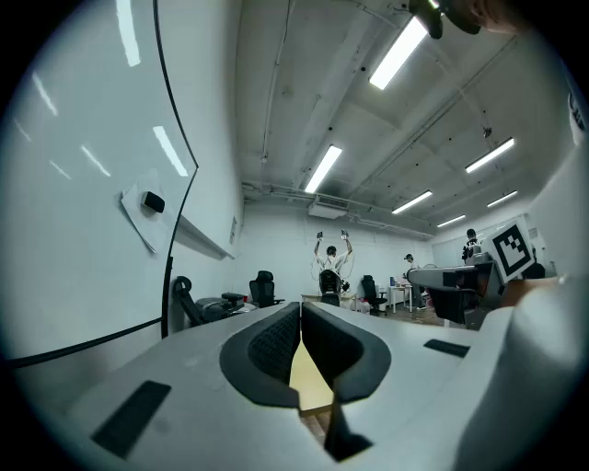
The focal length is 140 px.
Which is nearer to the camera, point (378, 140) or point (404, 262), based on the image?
point (378, 140)

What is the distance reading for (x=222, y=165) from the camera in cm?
152.0

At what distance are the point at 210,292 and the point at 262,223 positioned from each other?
7.069 ft

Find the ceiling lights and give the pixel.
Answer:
[398,51]

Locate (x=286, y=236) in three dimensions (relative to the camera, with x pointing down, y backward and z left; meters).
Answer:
(0.026, -3.654, 0.285)

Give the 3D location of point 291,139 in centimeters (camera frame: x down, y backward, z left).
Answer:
(-164.7, -209.1, 10.6)

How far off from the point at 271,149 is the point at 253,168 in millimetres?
522

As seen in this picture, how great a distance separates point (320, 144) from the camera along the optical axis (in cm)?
223.4

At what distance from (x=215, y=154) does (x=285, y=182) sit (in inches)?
81.80

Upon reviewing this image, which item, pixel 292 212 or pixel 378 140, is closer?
pixel 378 140

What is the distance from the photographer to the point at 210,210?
1.404 metres

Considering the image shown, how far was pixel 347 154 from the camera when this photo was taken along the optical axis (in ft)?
8.192

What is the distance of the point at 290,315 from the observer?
0.296 ft

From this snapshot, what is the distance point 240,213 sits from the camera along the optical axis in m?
3.209

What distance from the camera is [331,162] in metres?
1.997

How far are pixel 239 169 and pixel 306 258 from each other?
262.4 centimetres

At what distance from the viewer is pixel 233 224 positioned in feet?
8.570

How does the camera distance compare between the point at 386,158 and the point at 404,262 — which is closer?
the point at 386,158
